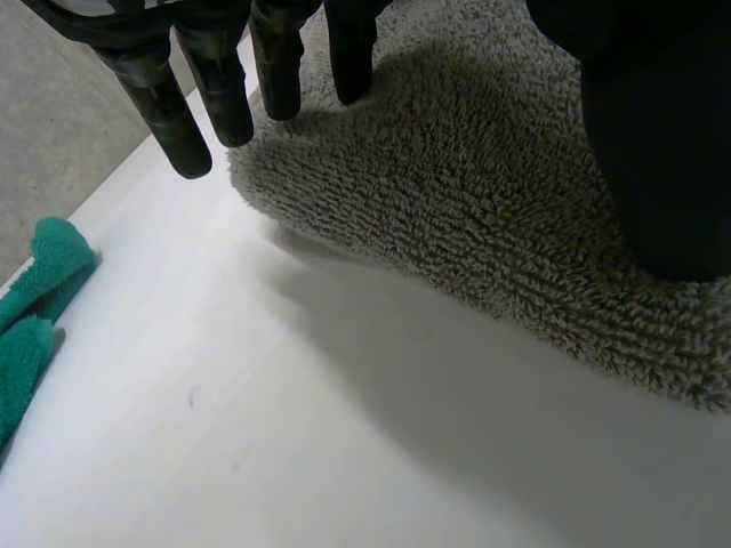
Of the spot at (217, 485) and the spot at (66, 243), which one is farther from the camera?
The spot at (66, 243).
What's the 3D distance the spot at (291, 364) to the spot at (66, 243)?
26.6 cm.
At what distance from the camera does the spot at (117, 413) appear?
21.8 cm.
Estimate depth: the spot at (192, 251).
28.1 cm.
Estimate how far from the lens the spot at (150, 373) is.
22.2 cm.
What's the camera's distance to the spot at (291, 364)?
17.3 cm.
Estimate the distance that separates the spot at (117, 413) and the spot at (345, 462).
14.1 cm.
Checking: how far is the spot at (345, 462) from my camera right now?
13.7 cm.
